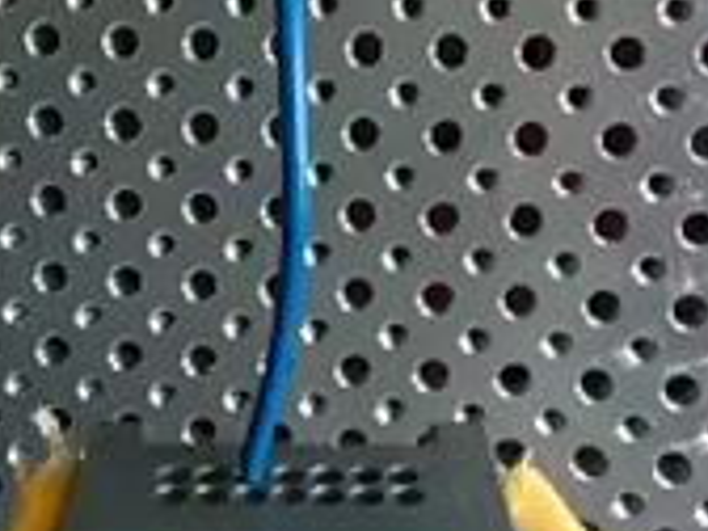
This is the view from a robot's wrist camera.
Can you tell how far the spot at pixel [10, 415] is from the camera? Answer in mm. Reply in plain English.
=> The range from the camera to the spot at pixel [10, 415] is 335 millimeters.
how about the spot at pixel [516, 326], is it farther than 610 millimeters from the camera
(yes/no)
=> no
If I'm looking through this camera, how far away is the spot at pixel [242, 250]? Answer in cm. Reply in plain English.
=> Seen from the camera, the spot at pixel [242, 250] lies at a depth of 32.4 centimeters.
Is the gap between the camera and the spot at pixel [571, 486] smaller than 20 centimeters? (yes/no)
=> no
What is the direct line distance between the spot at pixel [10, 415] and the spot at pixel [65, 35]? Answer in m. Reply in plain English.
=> Taking depth into account, the spot at pixel [10, 415] and the spot at pixel [65, 35] are 0.102 meters apart.
